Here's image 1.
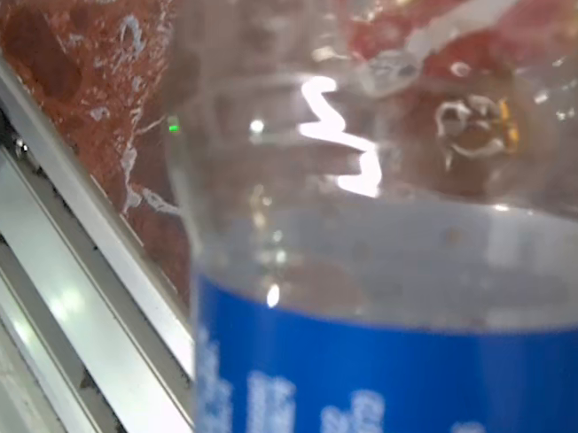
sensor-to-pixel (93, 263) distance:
9.5 inches
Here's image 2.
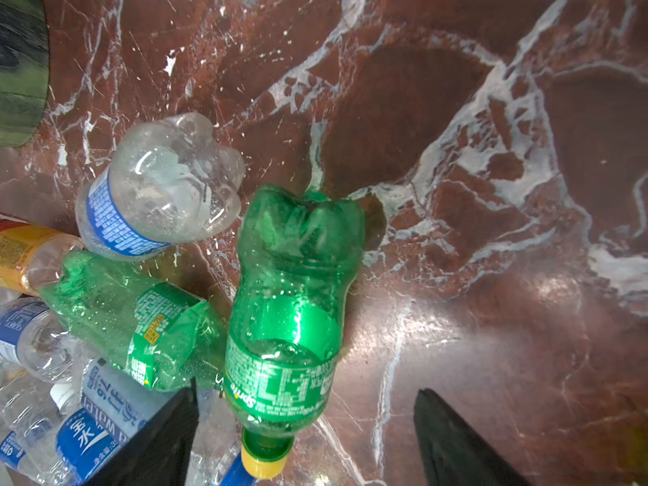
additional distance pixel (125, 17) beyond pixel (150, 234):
2.1 inches
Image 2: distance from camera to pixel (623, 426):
5.3 inches
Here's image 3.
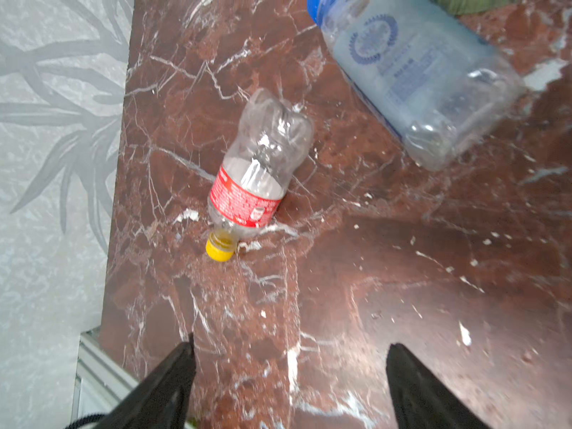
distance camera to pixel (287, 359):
8.9 inches
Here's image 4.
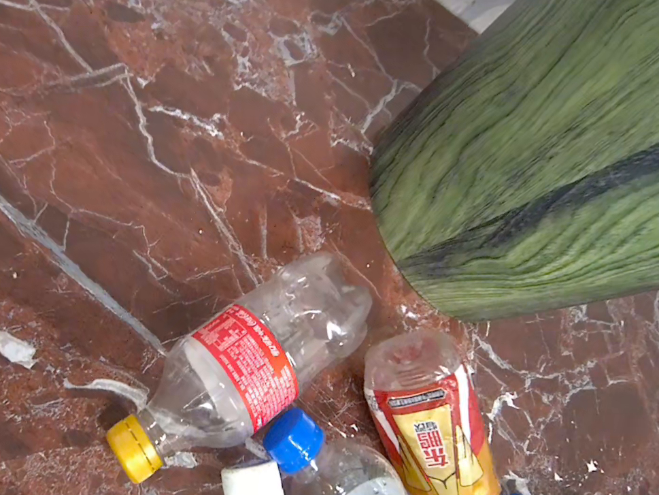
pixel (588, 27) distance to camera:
11.2 inches
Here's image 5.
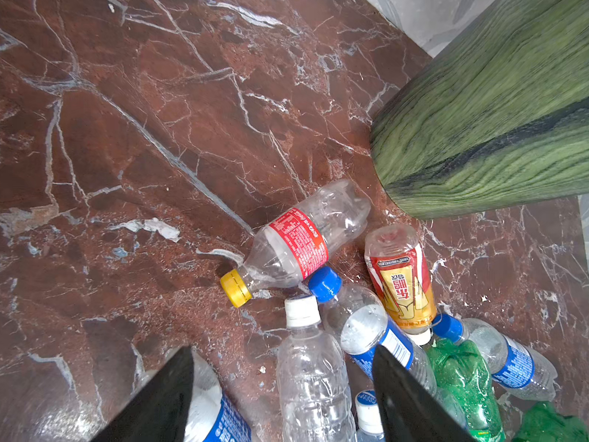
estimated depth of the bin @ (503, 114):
9.0 inches
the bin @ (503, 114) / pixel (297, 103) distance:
8.3 inches
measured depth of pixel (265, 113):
11.7 inches
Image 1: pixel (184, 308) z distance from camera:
8.6 inches
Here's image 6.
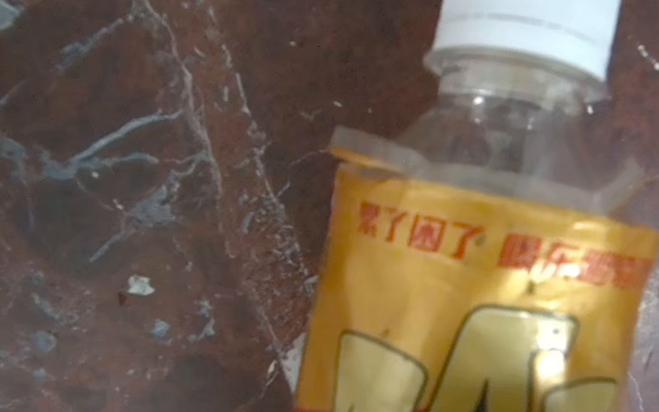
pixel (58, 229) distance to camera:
4.9 inches
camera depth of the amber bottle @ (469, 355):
2.3 inches
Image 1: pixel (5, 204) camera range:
10.5 inches
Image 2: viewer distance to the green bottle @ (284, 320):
4.7 inches
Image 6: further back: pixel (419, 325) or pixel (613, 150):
pixel (613, 150)
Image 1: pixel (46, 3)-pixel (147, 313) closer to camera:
pixel (147, 313)
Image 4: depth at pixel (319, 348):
9.7 inches
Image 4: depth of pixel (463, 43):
22.3 inches
